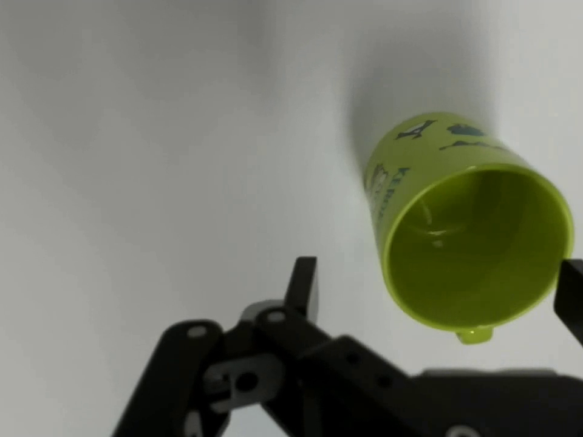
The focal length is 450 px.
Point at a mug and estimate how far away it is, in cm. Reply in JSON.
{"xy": [471, 216], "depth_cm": 27.7}
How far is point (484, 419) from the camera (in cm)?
8.2
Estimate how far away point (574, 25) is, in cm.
24.5
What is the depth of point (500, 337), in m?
0.347
